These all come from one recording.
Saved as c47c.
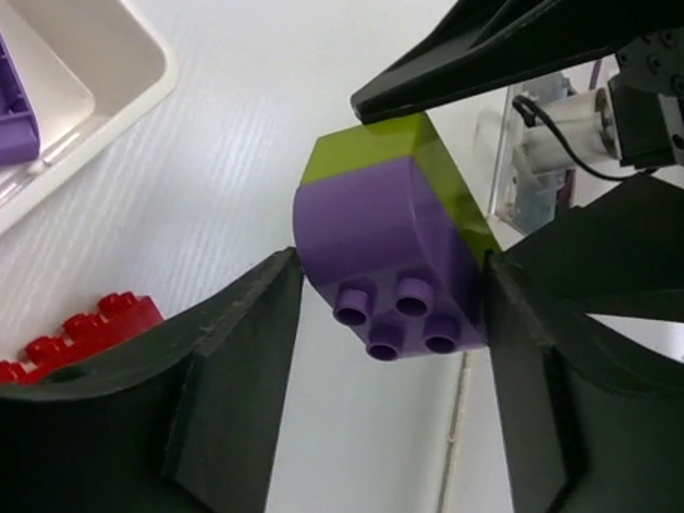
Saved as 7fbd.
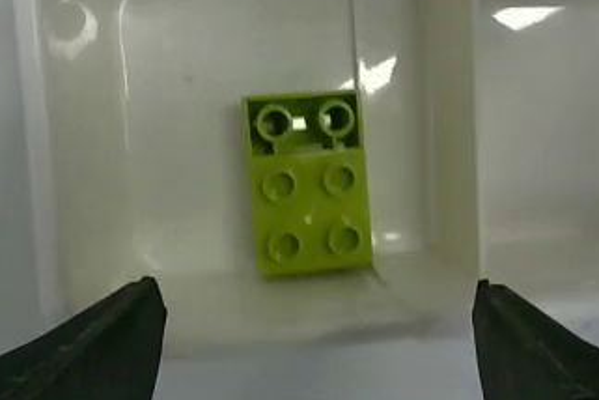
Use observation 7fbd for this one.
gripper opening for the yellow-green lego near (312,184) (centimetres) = 3.1
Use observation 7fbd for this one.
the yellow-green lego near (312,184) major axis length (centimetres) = 4.8
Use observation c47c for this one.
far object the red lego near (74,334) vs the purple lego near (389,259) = red lego
